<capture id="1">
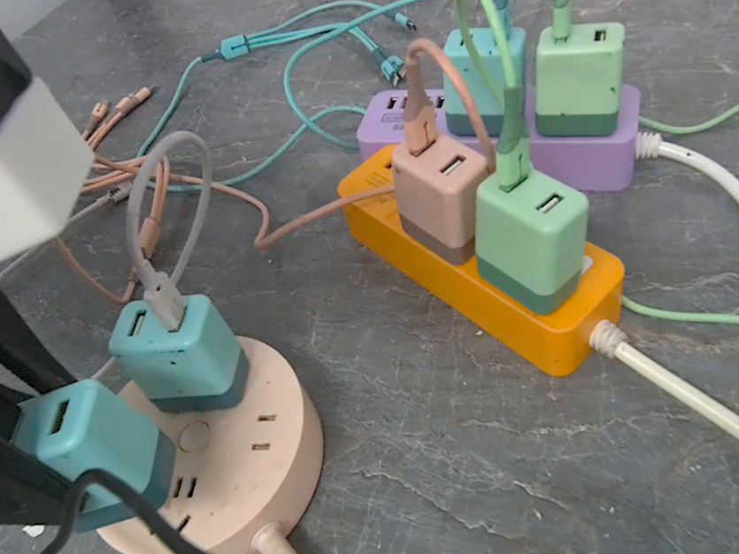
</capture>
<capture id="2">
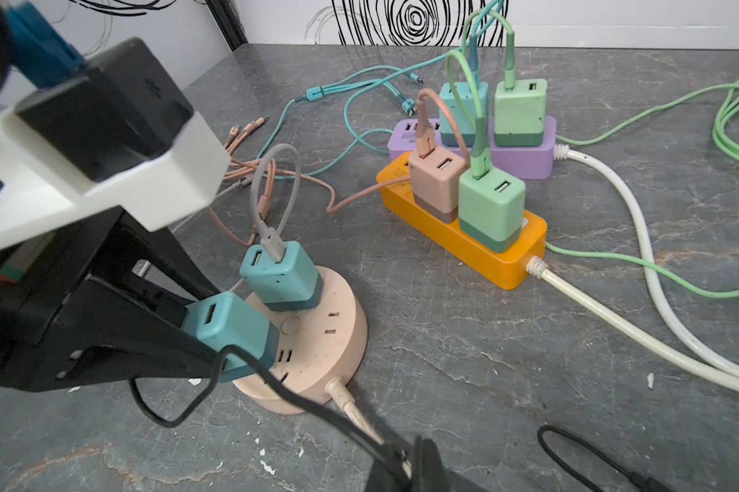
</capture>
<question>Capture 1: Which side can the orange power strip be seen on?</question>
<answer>Right</answer>
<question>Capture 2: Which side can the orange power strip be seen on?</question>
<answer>Right</answer>
